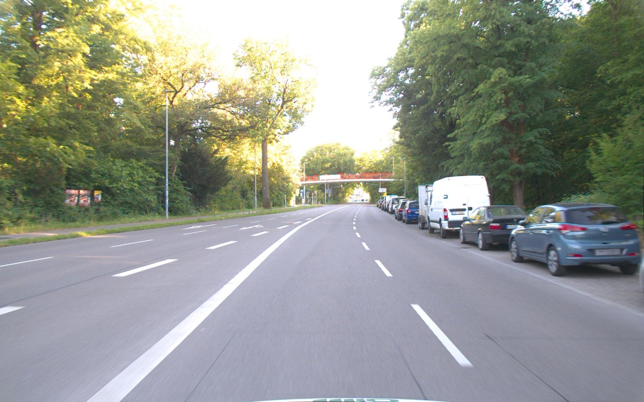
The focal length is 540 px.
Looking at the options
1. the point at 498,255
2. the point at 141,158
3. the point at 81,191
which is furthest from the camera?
the point at 141,158

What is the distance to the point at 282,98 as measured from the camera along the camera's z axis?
200 feet

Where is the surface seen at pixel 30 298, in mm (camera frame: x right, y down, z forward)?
(-4467, 1443, 8148)

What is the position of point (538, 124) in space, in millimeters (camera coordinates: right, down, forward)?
(11429, -3795, 29285)

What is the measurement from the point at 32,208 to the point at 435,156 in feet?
87.6

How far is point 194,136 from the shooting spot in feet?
148

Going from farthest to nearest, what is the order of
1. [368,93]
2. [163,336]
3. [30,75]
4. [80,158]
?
[368,93] → [80,158] → [30,75] → [163,336]

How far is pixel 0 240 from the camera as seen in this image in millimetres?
18900

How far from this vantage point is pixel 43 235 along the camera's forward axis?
21.2 metres

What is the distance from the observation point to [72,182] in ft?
102

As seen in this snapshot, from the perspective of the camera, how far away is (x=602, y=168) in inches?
714

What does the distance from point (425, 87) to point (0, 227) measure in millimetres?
29542

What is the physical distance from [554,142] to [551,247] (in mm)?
25439

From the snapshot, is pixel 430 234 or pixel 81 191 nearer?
pixel 430 234

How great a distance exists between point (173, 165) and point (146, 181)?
21.4 feet

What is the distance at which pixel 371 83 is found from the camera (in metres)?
44.3

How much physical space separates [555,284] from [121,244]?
13213 millimetres

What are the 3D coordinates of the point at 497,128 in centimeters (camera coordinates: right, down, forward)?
(848, -330, 2696)

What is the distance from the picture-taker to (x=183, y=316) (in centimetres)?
698

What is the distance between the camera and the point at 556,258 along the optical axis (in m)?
11.6

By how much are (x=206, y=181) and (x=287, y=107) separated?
16120 millimetres
